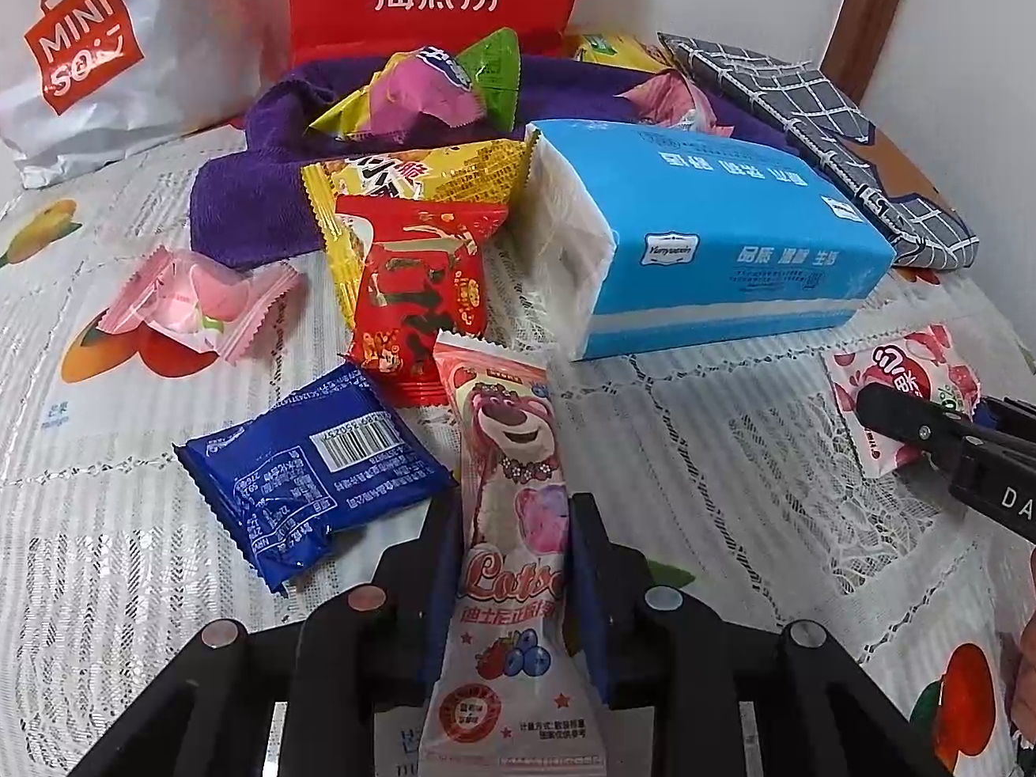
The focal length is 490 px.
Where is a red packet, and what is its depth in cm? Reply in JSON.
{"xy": [423, 260], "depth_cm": 13.9}
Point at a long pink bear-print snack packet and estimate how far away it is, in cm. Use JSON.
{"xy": [511, 725], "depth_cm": 8.1}
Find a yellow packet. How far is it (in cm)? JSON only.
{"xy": [485, 171], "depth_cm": 15.4}
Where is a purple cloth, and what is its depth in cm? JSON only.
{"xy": [247, 206], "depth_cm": 16.8}
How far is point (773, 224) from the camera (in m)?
0.145
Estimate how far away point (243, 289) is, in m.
0.148
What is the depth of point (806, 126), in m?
0.287
